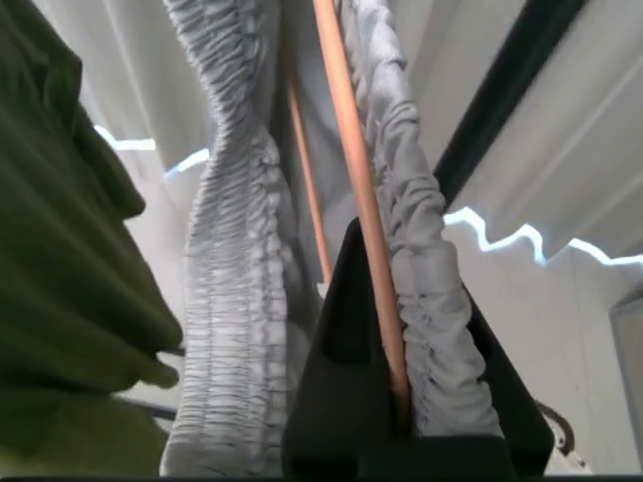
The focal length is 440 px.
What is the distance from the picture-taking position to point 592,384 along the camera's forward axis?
47.21 inches

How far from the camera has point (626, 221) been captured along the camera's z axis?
117.6cm

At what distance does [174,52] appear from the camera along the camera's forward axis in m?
1.023

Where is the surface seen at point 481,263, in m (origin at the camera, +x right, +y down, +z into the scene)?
(0.507, 0.070, 1.332)

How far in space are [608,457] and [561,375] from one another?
0.776 ft

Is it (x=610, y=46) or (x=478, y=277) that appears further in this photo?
(x=478, y=277)

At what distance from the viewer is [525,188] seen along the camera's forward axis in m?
1.123

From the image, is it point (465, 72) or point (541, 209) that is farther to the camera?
point (541, 209)

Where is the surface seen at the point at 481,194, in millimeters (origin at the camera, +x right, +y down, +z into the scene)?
(472, -136, 1241)

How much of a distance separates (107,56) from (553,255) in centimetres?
139.5

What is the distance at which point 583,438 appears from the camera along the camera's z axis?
3.705ft

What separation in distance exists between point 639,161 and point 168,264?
4.018 ft

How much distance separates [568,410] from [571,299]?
34.6 cm

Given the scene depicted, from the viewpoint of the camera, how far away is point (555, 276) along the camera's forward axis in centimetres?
134.2

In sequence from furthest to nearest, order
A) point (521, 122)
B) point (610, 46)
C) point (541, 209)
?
point (541, 209), point (521, 122), point (610, 46)

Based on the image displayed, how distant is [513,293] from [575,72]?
697 mm

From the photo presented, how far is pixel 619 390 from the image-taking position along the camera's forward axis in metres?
1.202

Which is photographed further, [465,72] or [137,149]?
[137,149]

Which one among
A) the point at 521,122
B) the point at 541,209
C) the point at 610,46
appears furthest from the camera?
the point at 541,209

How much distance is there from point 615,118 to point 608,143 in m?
0.080

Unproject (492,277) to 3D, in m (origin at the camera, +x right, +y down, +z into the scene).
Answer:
(0.535, 0.115, 1.314)

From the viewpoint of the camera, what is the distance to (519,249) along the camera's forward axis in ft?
4.499

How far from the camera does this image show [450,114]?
99.4cm
